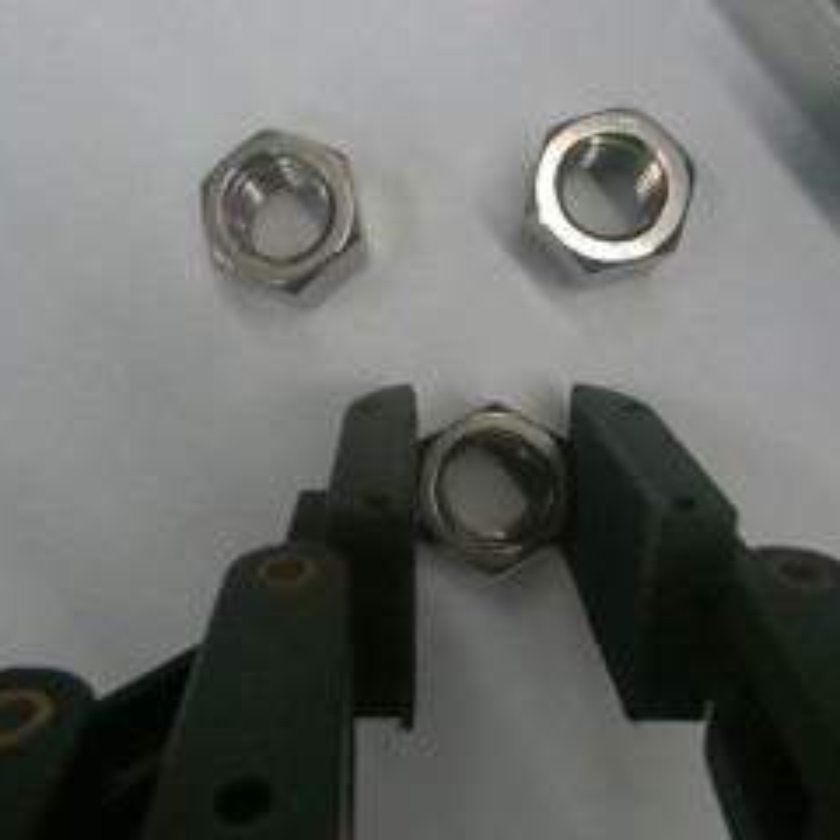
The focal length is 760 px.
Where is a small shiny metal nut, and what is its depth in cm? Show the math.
Pixel: (610, 141)
Edges: (609, 113), (609, 281)
Span in pixels = 281 - 113 = 168 px
True span ~ 2.2 cm
Depth = focal length * true span / span in pixels = 760 * 2.2 / 168 = 10.0 cm
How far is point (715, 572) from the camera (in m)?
0.072
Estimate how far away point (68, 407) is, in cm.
11.2
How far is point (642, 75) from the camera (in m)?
0.113
